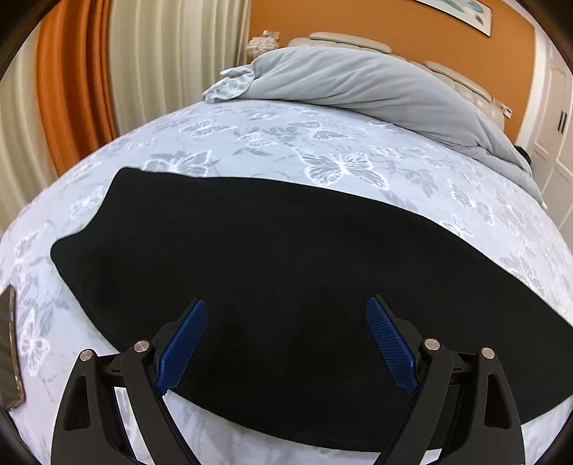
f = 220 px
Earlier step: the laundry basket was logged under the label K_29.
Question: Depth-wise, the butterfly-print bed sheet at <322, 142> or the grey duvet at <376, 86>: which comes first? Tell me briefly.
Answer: The butterfly-print bed sheet is closest.

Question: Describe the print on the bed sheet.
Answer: grey butterflies

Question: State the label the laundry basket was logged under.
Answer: K_29

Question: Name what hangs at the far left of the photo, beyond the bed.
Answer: curtains

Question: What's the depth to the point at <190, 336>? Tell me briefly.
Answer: It's about 8.8 centimetres away.

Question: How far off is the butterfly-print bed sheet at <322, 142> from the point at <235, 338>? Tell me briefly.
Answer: Roughly 39.6 centimetres.

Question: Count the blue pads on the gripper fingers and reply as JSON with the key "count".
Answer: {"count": 2}

